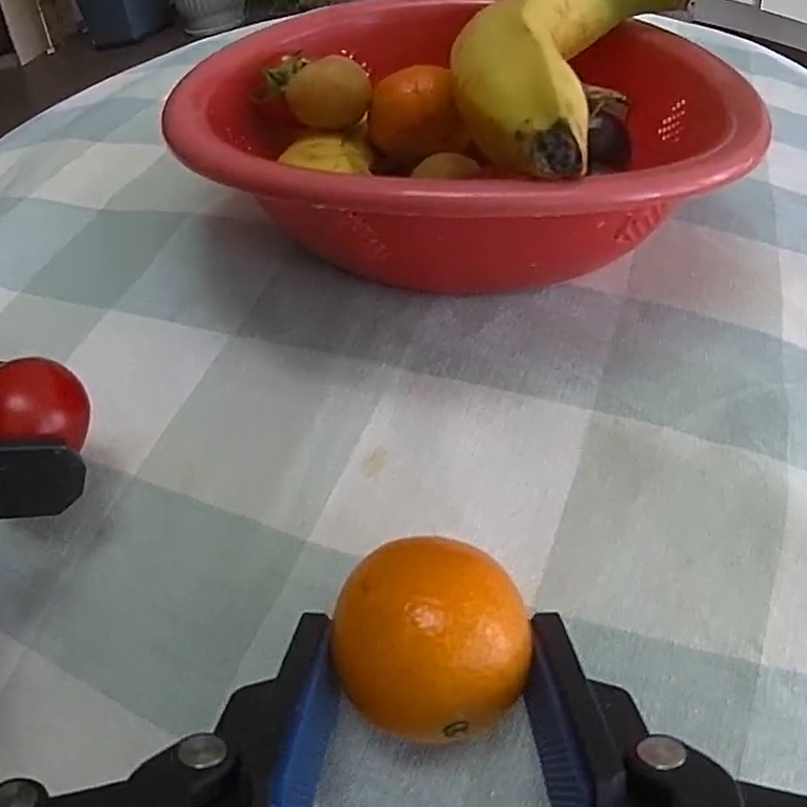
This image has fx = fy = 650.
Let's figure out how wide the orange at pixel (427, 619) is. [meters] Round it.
about 0.03 meters
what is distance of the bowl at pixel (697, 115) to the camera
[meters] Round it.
about 0.19 meters
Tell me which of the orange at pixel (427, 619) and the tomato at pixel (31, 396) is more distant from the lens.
the tomato
